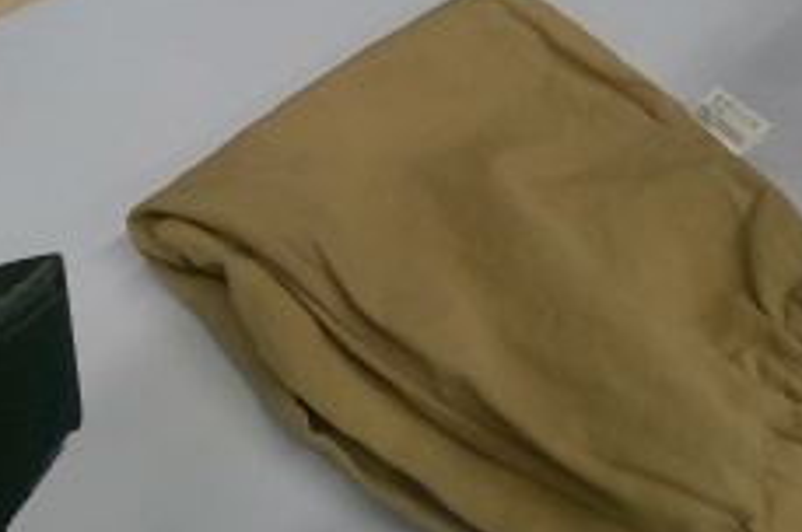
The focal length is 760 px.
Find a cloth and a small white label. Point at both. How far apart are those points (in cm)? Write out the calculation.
Cloth: pixel (509, 288), depth ≈ 21.5 cm
Small white label: pixel (730, 120), depth ≈ 26.2 cm
Gap across the image ≈ 10.1 cm
Depth gap = 26.2 − 21.5 = 4.7 cm
Distance = √(gap across the image² + depth gap²) = √(10.1² + 4.7²) = 11.1 cm
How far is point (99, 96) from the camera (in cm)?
28.9
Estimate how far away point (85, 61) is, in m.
0.30
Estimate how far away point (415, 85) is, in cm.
27.6
